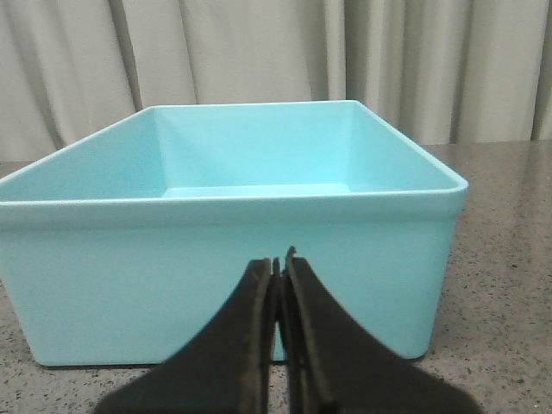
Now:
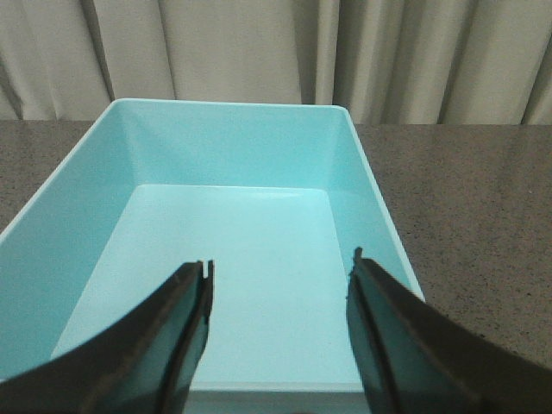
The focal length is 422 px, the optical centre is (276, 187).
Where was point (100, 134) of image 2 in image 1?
[137, 124]
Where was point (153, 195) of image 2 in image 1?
[183, 195]
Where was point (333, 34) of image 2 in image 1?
[343, 66]
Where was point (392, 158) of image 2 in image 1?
hidden
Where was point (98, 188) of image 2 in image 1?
[133, 169]
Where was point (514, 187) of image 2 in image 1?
[535, 177]
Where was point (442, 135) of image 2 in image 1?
[457, 150]
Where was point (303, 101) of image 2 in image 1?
hidden
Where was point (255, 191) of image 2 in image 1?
[279, 189]
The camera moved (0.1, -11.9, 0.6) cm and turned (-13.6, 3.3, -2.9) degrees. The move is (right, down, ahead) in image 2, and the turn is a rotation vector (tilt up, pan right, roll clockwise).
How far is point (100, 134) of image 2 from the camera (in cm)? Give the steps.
Match in image 1: (137, 124)
Lens distortion: small
With the camera's turn undone = (137, 124) rotated by (13.6, -3.3, 2.9) degrees = (105, 5)
Disparity in y = 5 - 134 = -129 px
Pixels from centre = 5 - 187 = -182 px
Depth = (focal length · move down - pixels from centre · move ahead) / disparity = (422 · (-11.9) - (-182) · 0.6) / (-129) = (-5021.8 - (-109.2)) / (-129) = -4912.6 / (-129) = 38.1 cm
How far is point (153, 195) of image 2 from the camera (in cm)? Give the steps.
Match in image 1: (183, 195)
Lens distortion: small
With the camera's turn undone = (183, 195) rotated by (13.6, -3.3, 2.9) degrees = (157, 87)
Disparity in y = 87 - 195 = -108 px
Pixels from centre = 87 - 187 = -100 px
Depth = (focal length · move down - pixels from centre · move ahead) / disparity = (422 · (-11.9) - (-100) · 0.6) / (-108) = (-5021.8 - (-60)) / (-108) = -4961.8 / (-108) = 45.9 cm
